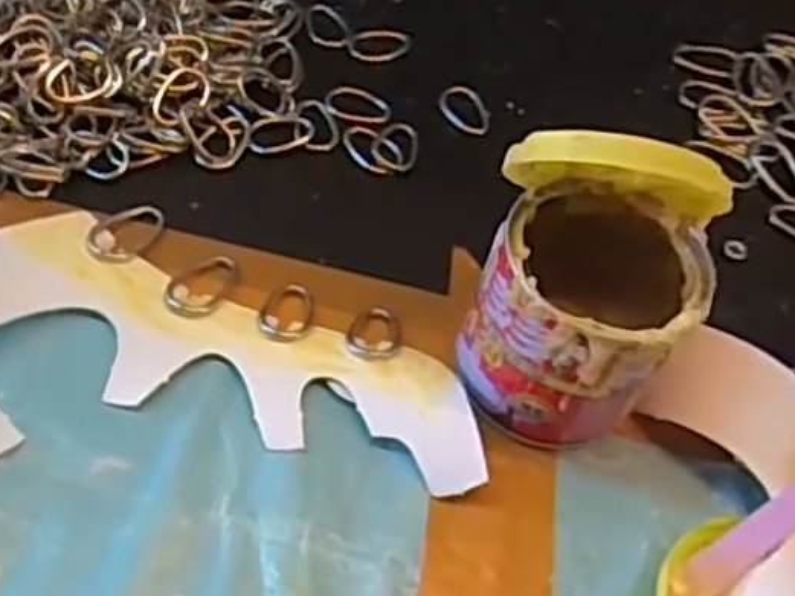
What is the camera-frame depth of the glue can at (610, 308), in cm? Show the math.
Edges: (632, 135), (551, 447)
Physical size across the line of sight ≈ 10.4 cm
Size in the image = √((632 - 551)² + (447 - 135)²) = 322 px
Focal length ≈ 970 px
Depth = focal length × physical size / size in the image = 970 × 10.4 / 322 = 31.3 cm
